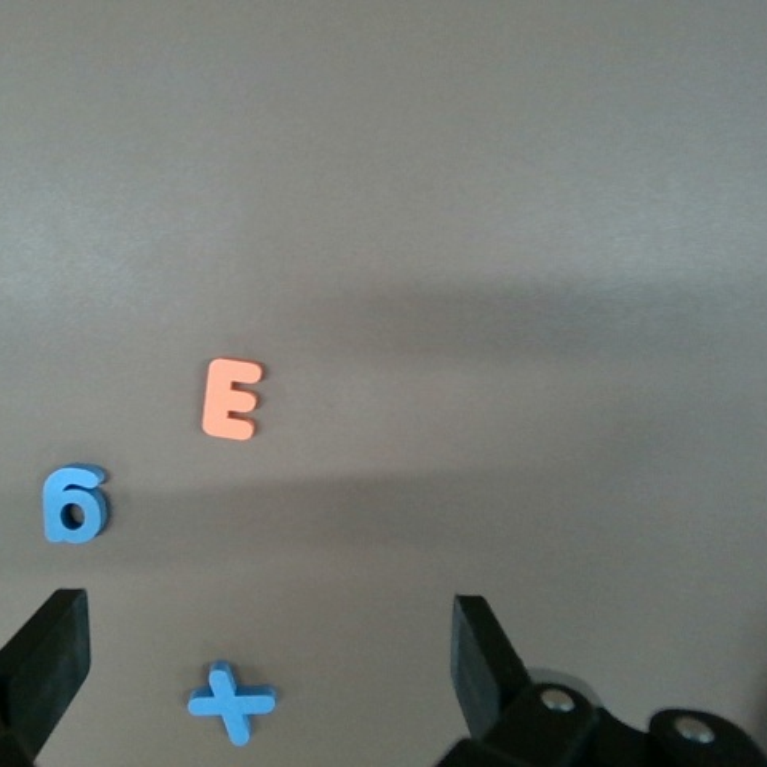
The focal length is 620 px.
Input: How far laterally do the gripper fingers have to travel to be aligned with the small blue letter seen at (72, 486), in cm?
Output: left 8.8
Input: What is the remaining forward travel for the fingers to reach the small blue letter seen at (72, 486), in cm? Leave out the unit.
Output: 9.3
